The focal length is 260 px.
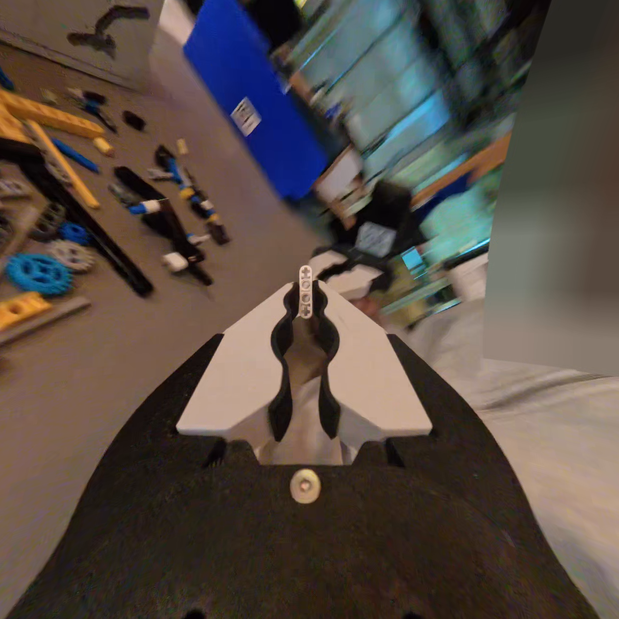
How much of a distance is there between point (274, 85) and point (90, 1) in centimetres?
26.1

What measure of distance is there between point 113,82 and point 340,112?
94.86 inches

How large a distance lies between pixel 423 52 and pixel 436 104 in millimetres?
769

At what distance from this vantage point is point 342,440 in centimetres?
7.5

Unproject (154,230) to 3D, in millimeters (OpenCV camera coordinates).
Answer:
(-115, -59, 193)

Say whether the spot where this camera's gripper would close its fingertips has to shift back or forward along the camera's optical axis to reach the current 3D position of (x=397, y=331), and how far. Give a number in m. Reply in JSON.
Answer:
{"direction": "forward", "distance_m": 0.211}

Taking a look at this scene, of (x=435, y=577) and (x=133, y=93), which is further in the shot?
(x=133, y=93)

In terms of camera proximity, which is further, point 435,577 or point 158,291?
point 158,291

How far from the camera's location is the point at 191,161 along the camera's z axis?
280mm

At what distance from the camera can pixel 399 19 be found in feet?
13.65

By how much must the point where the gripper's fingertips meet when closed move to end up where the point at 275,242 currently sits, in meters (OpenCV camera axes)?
(-0.048, -0.080, 0.215)

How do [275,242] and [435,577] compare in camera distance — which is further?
[275,242]

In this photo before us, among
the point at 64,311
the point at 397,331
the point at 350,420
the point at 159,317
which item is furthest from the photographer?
the point at 397,331

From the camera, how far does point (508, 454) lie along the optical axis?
0.17 metres

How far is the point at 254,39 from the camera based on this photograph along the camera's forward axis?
1.217 feet

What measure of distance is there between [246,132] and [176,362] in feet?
1.41

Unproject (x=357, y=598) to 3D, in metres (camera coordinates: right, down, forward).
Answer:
(0.007, 0.042, 0.038)

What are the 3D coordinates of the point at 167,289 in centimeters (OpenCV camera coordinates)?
(-9.8, -1.4, 17.9)

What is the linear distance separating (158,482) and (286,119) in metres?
0.49

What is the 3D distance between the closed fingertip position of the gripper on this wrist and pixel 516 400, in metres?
0.18

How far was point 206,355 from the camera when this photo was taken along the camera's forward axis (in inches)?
3.37

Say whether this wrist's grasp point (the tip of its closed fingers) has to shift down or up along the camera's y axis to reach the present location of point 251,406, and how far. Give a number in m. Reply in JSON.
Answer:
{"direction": "down", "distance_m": 0.040}

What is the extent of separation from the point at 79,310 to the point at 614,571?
270 mm

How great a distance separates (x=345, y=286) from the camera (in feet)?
0.70

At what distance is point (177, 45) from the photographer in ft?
1.33

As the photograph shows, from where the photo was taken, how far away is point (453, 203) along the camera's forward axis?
4884 millimetres

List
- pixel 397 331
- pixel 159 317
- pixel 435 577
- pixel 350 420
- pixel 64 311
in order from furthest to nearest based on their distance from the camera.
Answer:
1. pixel 397 331
2. pixel 159 317
3. pixel 64 311
4. pixel 350 420
5. pixel 435 577
